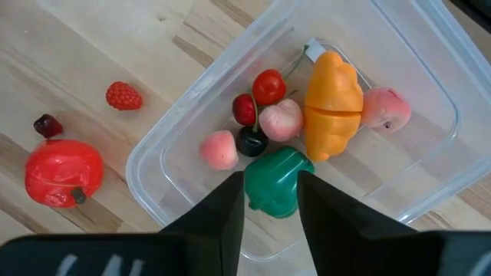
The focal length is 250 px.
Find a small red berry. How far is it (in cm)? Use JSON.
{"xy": [123, 96], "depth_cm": 20.3}
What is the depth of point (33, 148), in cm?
25.1
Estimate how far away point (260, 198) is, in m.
0.182
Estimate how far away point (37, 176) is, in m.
0.194
